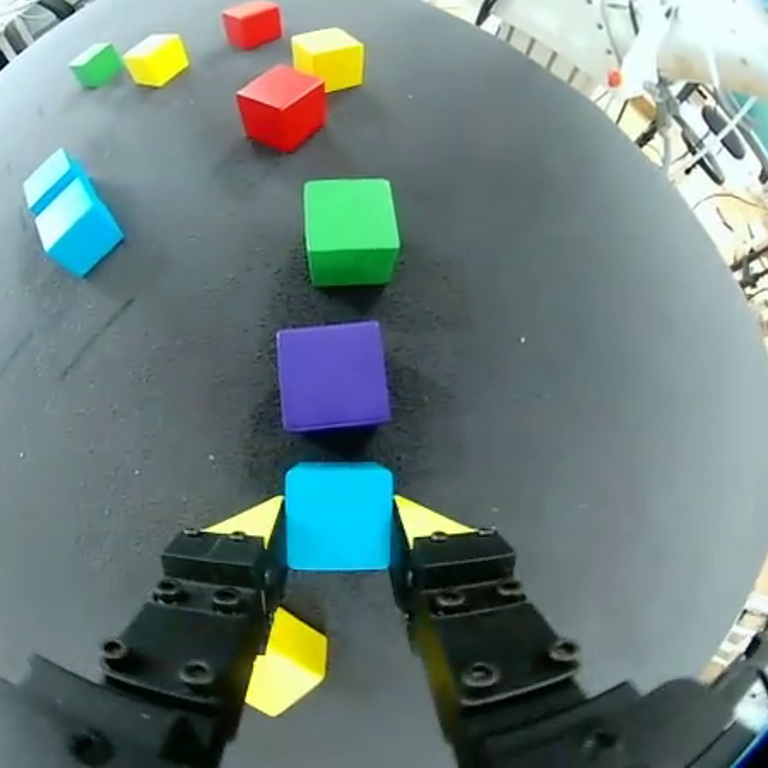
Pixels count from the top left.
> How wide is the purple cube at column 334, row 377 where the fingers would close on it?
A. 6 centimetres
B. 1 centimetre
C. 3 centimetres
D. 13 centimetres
C. 3 centimetres
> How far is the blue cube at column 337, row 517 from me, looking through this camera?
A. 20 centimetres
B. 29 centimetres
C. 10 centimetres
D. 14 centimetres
C. 10 centimetres
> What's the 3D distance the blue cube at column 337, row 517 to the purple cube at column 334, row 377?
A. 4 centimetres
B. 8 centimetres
A. 4 centimetres
